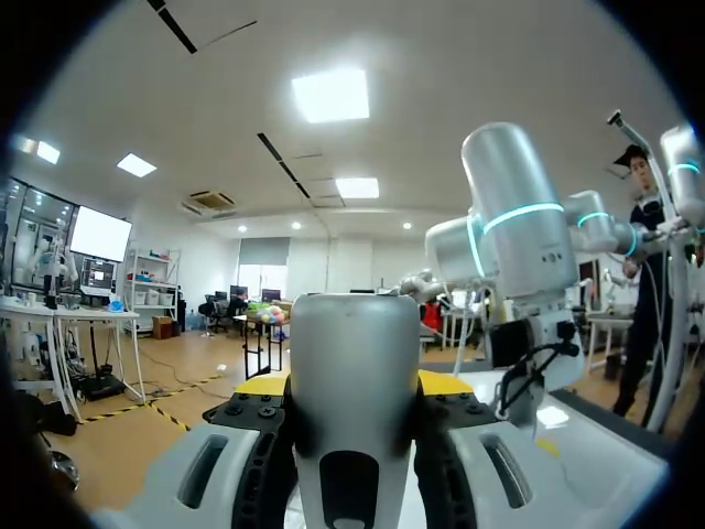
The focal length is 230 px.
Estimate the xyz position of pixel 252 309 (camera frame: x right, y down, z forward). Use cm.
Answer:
(-107.4, 37.1, 219.4)

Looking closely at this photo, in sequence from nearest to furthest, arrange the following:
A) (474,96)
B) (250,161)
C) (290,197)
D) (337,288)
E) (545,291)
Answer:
(545,291) → (474,96) → (250,161) → (290,197) → (337,288)

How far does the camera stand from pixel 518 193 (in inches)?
6.68

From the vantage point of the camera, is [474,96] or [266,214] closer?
[474,96]

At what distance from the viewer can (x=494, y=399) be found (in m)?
0.403

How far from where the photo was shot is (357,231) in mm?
5127

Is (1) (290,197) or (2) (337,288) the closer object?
(1) (290,197)

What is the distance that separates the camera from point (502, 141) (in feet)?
0.581

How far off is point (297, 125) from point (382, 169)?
1.295 m

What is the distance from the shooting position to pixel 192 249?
428.6 cm

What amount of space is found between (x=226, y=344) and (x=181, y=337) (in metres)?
0.972

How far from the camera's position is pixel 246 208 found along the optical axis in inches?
159.52

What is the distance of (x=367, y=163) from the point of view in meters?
2.713

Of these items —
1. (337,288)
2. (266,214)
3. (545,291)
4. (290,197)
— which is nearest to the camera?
(545,291)

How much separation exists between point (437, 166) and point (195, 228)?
5.054m

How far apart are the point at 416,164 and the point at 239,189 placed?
2700 millimetres

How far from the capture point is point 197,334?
383.1 cm

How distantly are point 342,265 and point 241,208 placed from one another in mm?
2426

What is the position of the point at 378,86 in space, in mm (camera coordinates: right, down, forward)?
(167, -1532, 1461)

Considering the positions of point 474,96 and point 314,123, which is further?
point 314,123

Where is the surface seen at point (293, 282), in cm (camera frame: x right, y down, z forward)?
(-143.1, 22.1, 504.6)

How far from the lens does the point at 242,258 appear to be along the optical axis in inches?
205.67

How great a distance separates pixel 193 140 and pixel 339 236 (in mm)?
3689
